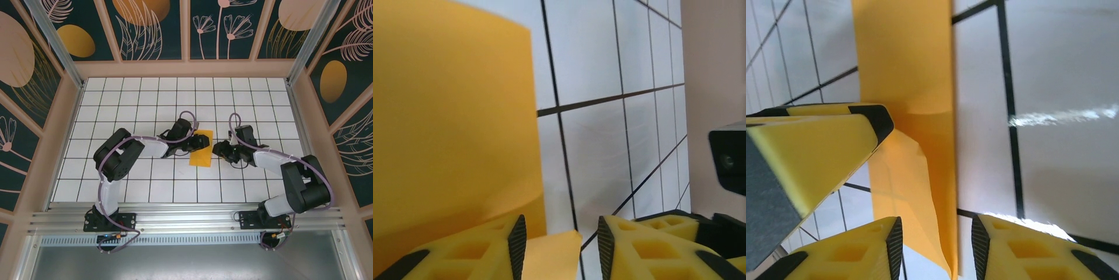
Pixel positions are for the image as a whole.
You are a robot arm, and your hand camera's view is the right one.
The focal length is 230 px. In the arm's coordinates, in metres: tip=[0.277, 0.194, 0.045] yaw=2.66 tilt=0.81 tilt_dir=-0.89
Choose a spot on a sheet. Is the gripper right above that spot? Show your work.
Sheet: pixel (921, 192)
Spot straight below the gripper: (984, 200)
Offset right in the image ≈ -0.047 m
Offset up in the image ≈ -0.008 m (measured parallel to the ground, though from here the point appears above the landing spot)
Image right, in the arm's axes = (cos(yaw), sin(yaw)) = (cos(2.66), sin(2.66)) = (-0.886, 0.463)
Image up, in the arm's axes = (-sin(yaw), cos(yaw)) = (-0.463, -0.886)
Move = offset right × image right + offset up × image up = -0.047 × (-0.886, 0.463) + (-0.008) × (-0.463, -0.886) = (0.045, -0.015) m
Target = tip + move = (0.277, 0.194) + (0.045, -0.015) = (0.322, 0.179) m
Length of the move = √(0.045² + (-0.015)²) = 0.047 m
Lined up (within 0.02 m)? 0.047 ≥ 0.02, so no
